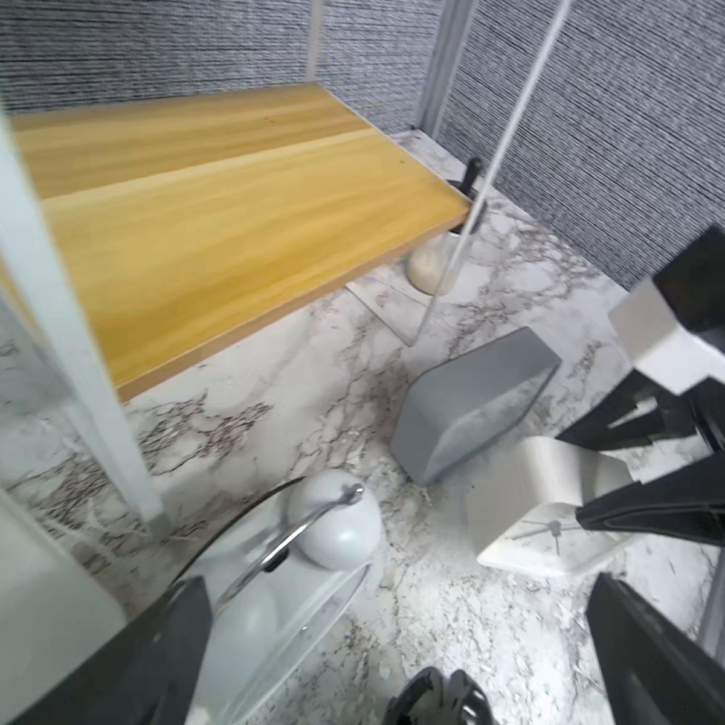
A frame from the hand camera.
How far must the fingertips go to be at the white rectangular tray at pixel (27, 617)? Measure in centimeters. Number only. 26.2
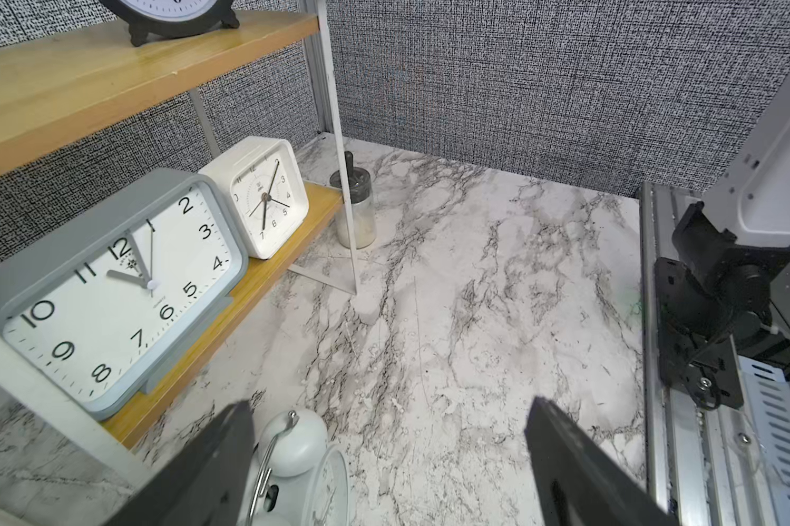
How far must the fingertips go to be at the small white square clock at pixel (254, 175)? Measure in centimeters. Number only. 25.7
